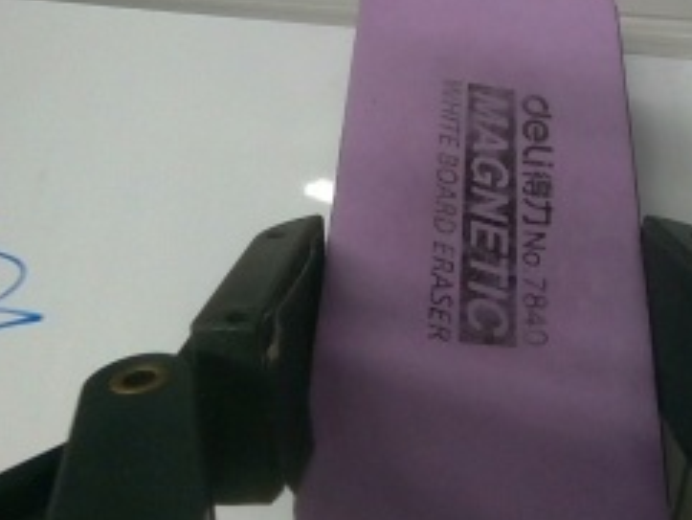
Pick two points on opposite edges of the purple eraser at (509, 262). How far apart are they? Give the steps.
Real span ≈ 4.1 cm
Endpoints: (328, 262), (638, 262)
Span in the image = 638 − 328 = 310 px
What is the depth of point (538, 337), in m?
0.078
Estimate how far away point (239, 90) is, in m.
0.182
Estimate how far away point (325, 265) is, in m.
0.080
